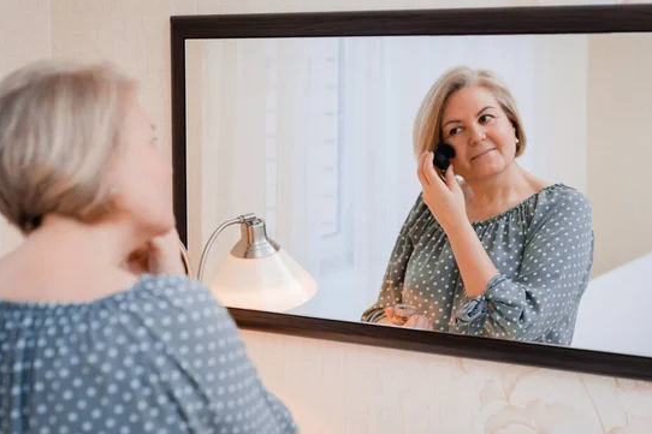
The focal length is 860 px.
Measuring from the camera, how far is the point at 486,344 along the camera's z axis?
1752 millimetres

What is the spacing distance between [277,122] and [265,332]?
1.64ft

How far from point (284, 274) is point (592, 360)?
0.68 m

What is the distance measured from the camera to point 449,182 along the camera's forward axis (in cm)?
176

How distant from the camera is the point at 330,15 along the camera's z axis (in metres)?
1.85

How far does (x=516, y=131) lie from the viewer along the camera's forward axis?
5.51ft

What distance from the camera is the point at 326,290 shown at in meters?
1.93

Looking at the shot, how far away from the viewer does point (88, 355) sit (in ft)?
3.05

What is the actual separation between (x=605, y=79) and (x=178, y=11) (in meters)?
1.02

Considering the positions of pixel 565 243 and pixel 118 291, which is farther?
pixel 565 243

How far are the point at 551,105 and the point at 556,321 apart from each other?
420 mm

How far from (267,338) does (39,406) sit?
114 centimetres

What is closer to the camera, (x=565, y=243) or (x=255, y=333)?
(x=565, y=243)

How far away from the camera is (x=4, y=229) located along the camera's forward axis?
228 cm

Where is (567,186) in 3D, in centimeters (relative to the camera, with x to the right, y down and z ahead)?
(46, -6, 165)

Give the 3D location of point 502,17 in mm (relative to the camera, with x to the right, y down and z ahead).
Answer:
(343, -388, 1675)

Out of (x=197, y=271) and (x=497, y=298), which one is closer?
(x=497, y=298)

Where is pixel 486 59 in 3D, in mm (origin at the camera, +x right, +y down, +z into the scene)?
(317, -311, 1698)

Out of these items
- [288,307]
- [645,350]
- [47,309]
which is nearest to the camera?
[47,309]

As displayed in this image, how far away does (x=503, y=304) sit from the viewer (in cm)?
170

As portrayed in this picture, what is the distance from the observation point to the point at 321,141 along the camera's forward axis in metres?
1.89

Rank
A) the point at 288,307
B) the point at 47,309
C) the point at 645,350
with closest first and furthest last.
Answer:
the point at 47,309 < the point at 645,350 < the point at 288,307

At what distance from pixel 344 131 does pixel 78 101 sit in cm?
95
